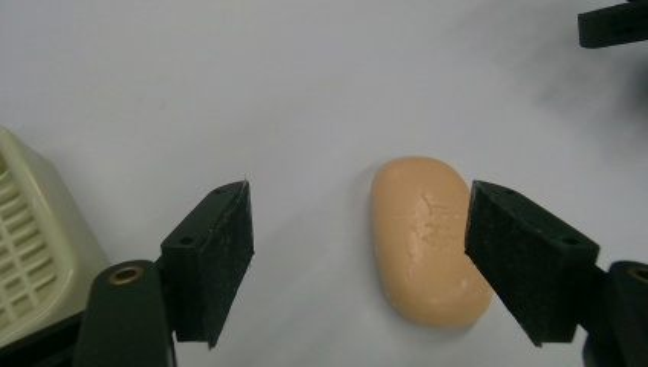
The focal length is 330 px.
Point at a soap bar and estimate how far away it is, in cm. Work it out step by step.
Location: (424, 236)
Opposite edges: (406, 158), (446, 328)
Apparent size = sqrt((446 - 406)^2 + (328 - 158)^2) = 175 px
Physical size ≈ 8.7 cm
Distance from the camera = focal length * physical size / apparent size = 330 * 8.7 / 175 = 16.4 cm
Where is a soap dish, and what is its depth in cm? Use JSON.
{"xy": [31, 253], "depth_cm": 15.0}
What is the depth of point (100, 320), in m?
0.055
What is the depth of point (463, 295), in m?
0.146
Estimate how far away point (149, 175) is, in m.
0.194
